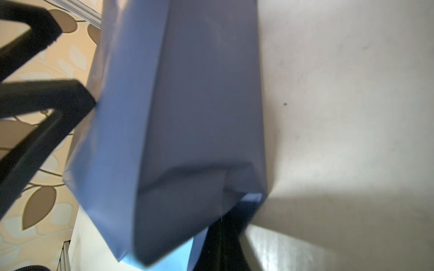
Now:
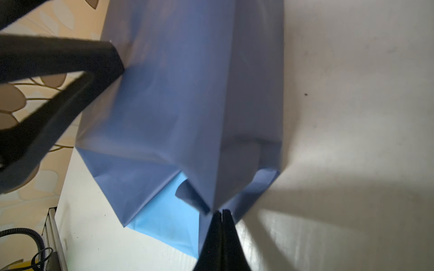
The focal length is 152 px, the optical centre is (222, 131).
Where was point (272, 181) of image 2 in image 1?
[260, 203]
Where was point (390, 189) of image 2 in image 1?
[391, 206]
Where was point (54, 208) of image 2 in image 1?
[68, 241]
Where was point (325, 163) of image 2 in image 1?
[313, 178]
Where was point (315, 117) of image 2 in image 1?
[297, 127]
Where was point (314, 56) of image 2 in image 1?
[288, 63]
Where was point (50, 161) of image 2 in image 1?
[65, 194]
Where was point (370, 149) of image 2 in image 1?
[360, 158]
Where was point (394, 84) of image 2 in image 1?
[375, 82]
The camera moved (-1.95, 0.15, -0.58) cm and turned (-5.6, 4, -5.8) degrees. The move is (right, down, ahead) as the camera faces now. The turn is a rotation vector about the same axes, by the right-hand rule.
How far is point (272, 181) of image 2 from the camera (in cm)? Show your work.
In image 1: (260, 203)
Lens distortion: small, but non-square pixels can throw off triangulation
Depth: about 9.5 cm
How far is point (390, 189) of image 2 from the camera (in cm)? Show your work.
In image 1: (391, 206)
Lens distortion: small, but non-square pixels can throw off triangulation
Depth: about 6.6 cm
